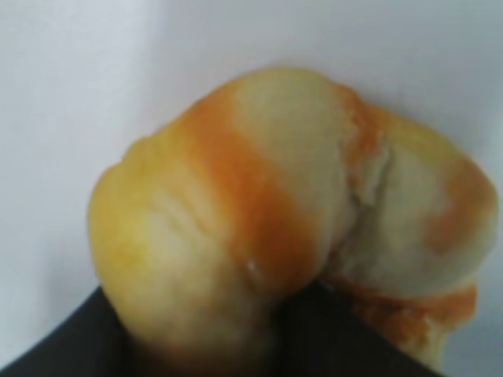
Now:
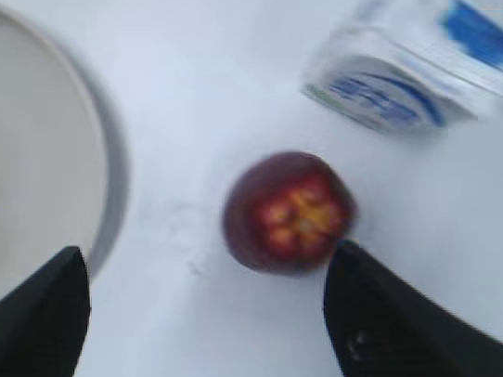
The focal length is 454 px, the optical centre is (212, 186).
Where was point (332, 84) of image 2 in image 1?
out of view
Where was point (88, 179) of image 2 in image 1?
out of view
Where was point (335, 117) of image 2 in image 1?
out of view
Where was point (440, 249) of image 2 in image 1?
out of view
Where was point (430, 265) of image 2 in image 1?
out of view
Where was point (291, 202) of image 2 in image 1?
out of view
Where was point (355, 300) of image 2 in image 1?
on the gripper
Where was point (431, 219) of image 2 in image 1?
out of view
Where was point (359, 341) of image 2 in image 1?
on the gripper
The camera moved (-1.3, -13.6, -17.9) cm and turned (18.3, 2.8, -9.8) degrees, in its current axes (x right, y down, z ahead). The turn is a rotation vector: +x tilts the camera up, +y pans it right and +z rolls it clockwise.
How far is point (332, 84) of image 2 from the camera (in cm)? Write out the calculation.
Same point in image 1: out of view, so can't triangulate
Estimated depth ~ 22.3 cm
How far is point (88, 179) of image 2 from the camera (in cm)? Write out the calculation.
Same point in image 1: out of view, so can't triangulate
Estimated depth ~ 26.1 cm
